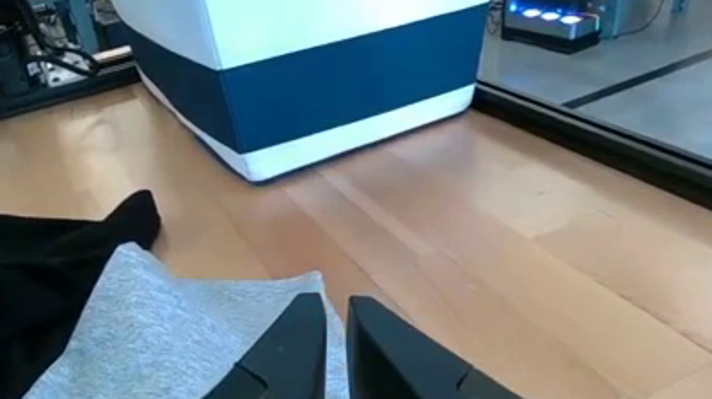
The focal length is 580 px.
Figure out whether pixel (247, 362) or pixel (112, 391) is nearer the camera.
pixel (247, 362)
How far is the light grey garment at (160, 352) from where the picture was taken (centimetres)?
23.8 cm
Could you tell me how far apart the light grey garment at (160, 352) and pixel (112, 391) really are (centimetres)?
2.6 cm
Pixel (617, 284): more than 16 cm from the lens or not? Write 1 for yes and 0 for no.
1
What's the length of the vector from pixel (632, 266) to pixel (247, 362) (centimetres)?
30.6 cm
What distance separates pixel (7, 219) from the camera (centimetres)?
37.7 cm
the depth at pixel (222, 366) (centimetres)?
23.6 cm
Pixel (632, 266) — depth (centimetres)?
33.2 cm
